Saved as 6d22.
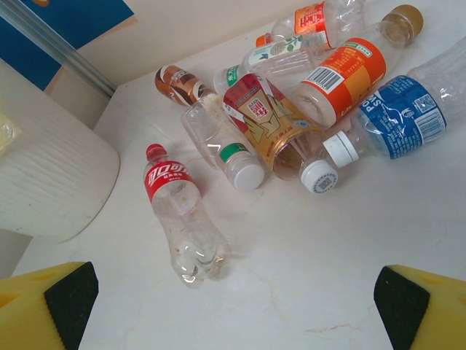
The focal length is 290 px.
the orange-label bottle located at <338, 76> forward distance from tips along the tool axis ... 23.1 centimetres.
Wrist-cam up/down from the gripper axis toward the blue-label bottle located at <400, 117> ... Up.
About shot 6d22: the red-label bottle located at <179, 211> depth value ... 32.3 centimetres.
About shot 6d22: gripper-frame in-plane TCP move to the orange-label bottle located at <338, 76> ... Right 10.4 centimetres, up 3.2 centimetres.
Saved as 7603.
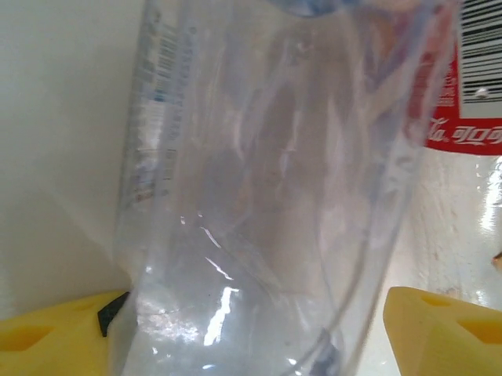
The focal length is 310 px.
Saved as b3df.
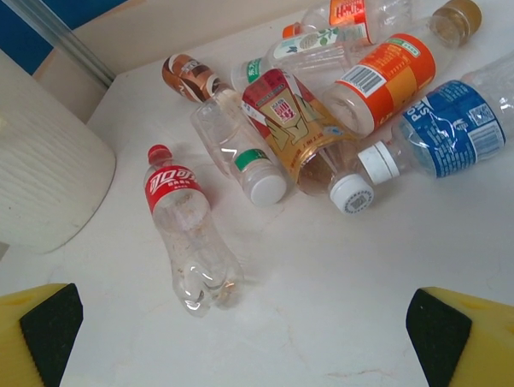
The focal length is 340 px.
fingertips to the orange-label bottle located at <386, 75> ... Right 12.3 centimetres, up 2.5 centimetres, forward 22.9 centimetres.
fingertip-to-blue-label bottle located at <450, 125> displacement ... Right 14.4 centimetres, up 0.3 centimetres, forward 15.6 centimetres.
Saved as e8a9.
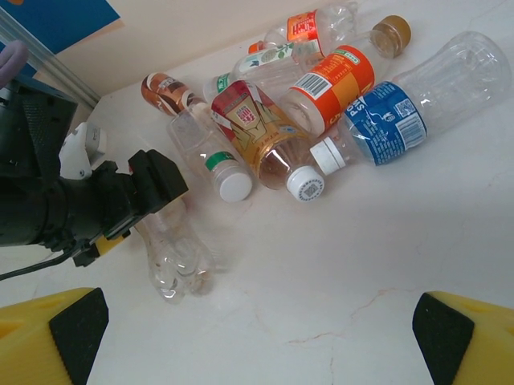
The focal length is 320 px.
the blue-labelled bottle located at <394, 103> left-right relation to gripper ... Right.
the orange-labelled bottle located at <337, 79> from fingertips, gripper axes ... Right 7.7 centimetres, up 3.2 centimetres, forward 25.8 centimetres.
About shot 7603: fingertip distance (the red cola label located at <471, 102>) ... 11.0 centimetres.
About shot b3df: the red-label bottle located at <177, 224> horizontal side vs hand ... Left.
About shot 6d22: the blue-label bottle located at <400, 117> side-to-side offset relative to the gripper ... Right 13.4 centimetres.
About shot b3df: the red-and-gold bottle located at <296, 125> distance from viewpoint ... 29.8 centimetres.
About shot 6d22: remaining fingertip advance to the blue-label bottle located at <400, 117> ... 15.9 centimetres.
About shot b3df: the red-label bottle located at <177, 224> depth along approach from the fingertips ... 20.7 centimetres.
